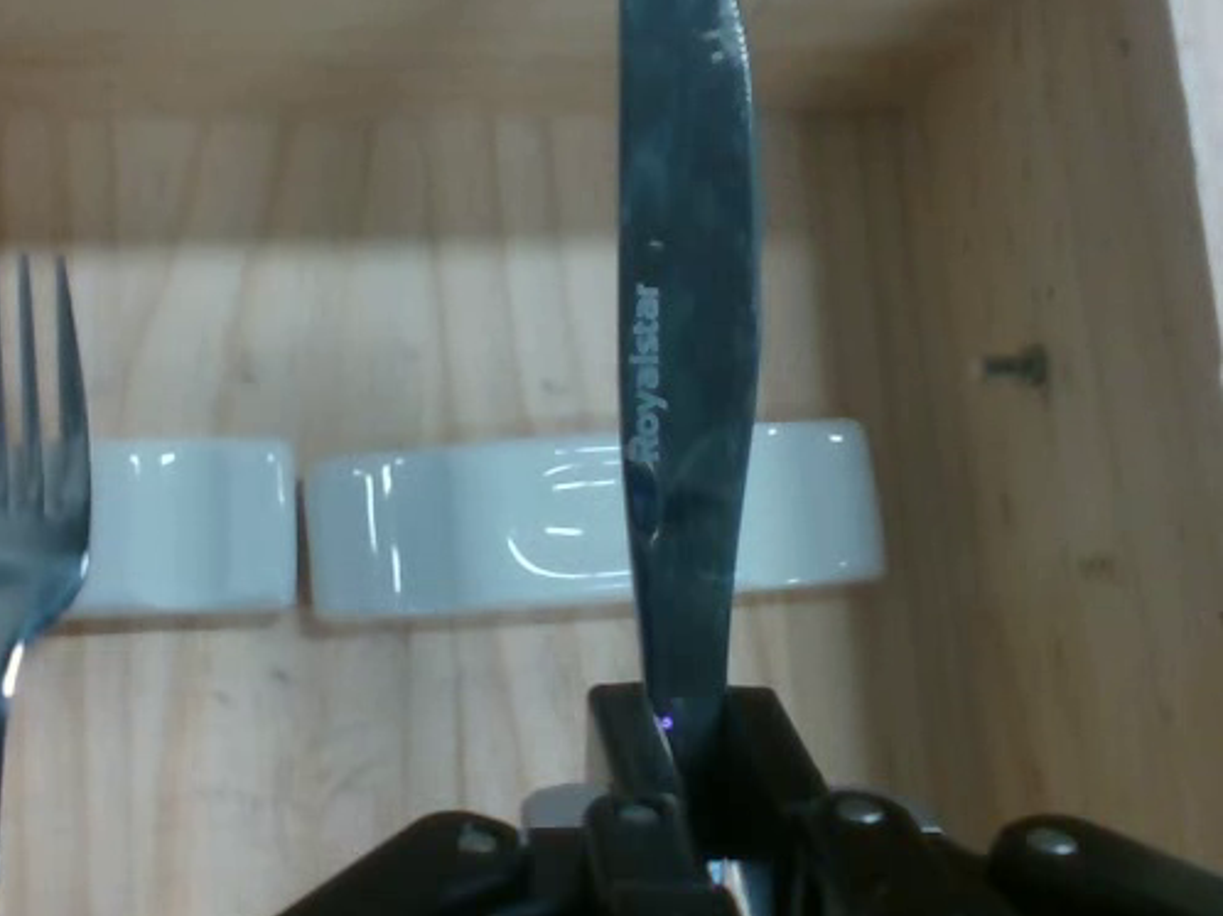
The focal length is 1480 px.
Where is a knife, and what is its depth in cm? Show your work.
Location: (686, 131)
Endpoints: (620, 375), (757, 375)
Size in the image = 757 − 620 = 137 px
Physical size ≈ 1.6 cm
Distance from the camera = focal length × physical size / size in the image = 1480 × 1.6 / 137 = 17.3 cm
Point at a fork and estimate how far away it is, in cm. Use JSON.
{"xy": [13, 507], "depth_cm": 27.1}
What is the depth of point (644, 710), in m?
0.173
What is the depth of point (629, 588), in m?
0.287
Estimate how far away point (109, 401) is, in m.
0.293
